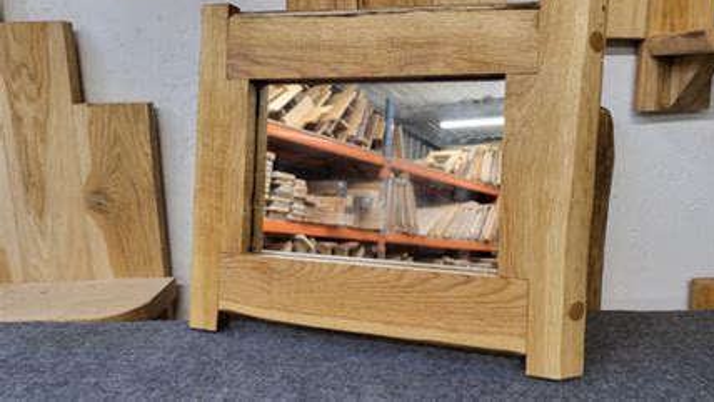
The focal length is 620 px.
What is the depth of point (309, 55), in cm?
86.7
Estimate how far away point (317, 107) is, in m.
0.908
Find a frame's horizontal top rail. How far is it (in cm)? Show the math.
Position in the image: (384, 45)
Opposite edges: (231, 49), (534, 39)
Span in the image = √((534 − 231)² + (49 − 39)²) = 303 px
Physical span ≈ 41.1 cm
Depth = focal length × physical span ÷ span in the image = 620 × 41.1 ÷ 303 = 84.1 cm
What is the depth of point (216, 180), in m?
0.907
